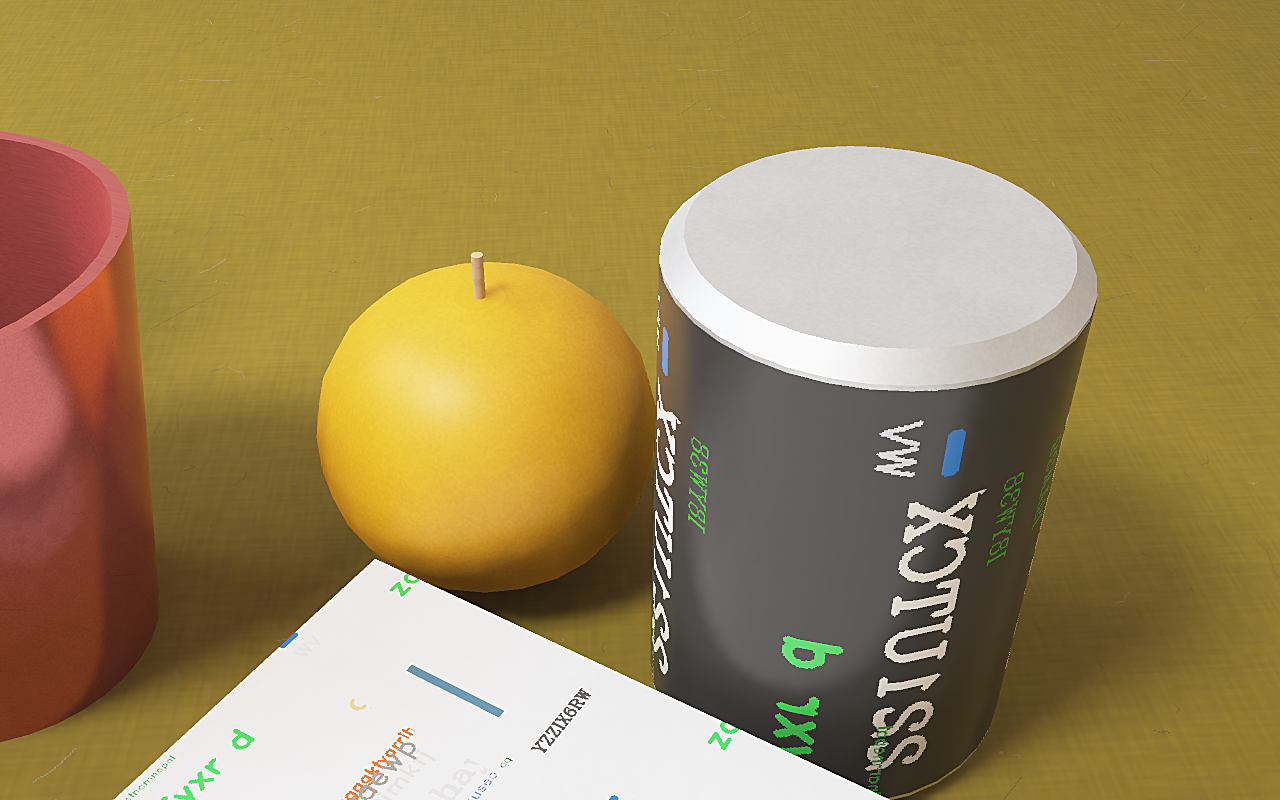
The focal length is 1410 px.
How far into the scene is the can @ (857, 450), counting from the camera?
[A] 41 centimetres
[B] 22 centimetres
Answer: B
How far into the scene is pixel (10, 400), counting from the camera?
[A] 38 centimetres
[B] 24 centimetres
Answer: B
How far into the scene is pixel (996, 221), counting from the camera?
[A] 12 centimetres
[B] 24 centimetres
[C] 6 centimetres
Answer: B
How far into the scene is pixel (357, 745), counting from the camera?
[A] 99 centimetres
[B] 25 centimetres
[C] 13 centimetres
[D] 50 centimetres
Answer: B
How far into the scene is pixel (437, 651), counting from the camera?
[A] 27 centimetres
[B] 18 centimetres
Answer: A
How far into the scene is pixel (14, 171), counting from the camera?
[A] 29 centimetres
[B] 50 centimetres
Answer: A
Which would the camera see as farther away: pixel (484, 589) or pixel (406, 270)?
[A] pixel (406, 270)
[B] pixel (484, 589)
Answer: A
